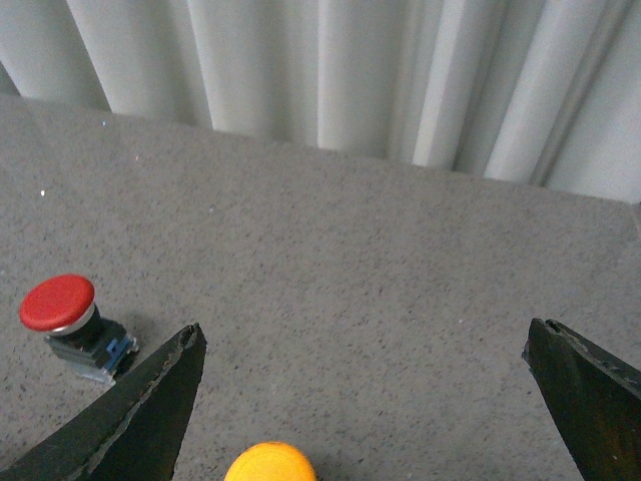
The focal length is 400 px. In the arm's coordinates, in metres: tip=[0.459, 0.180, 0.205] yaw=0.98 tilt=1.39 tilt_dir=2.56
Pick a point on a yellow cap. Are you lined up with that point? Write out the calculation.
Yellow cap: at (269, 462)
Where the gripper would land, going straight down: below the picture
Gap right in the picture ~ -0.032 m
Gap up in the picture ~ 0.006 m
Picture right, in the arm's axes = (cos(yaw), sin(yaw)) = (cos(0.98), sin(0.98)) = (0.557, 0.830)
Picture up, in the arm's axes = (-sin(yaw), cos(yaw)) = (-0.830, 0.557)
Move = gap right * picture right + gap up * picture up = -0.032 * (0.557, 0.830) + 0.006 * (-0.830, 0.557) = (-0.023, -0.023) m
New position = tip + move = (0.459, 0.180) + (-0.023, -0.023) = (0.436, 0.157) m
Length of the move = sqrt((-0.023)**2 + (-0.023)**2) = 0.033 m
Lined up (within 0.02 m)? 0.033 >= 0.02, so no
